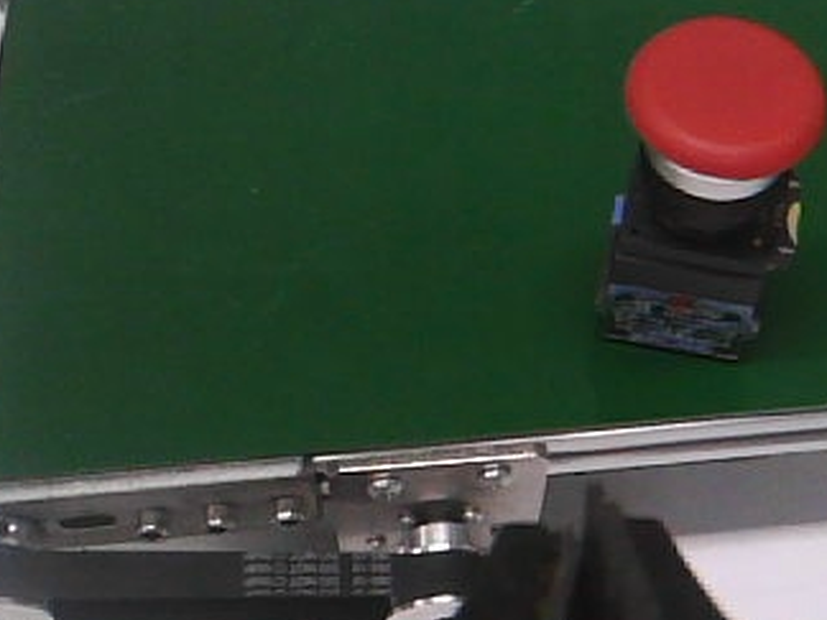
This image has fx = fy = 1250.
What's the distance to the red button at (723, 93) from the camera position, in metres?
0.229
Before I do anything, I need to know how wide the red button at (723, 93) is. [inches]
1.5
